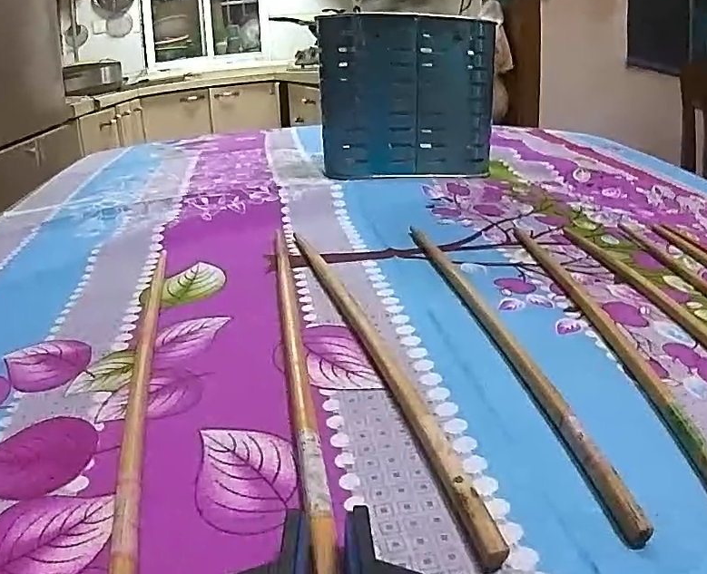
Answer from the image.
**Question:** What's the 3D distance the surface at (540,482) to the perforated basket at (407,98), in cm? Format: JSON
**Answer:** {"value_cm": 37.1}

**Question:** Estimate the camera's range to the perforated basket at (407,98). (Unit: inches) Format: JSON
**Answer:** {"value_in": 17.7}

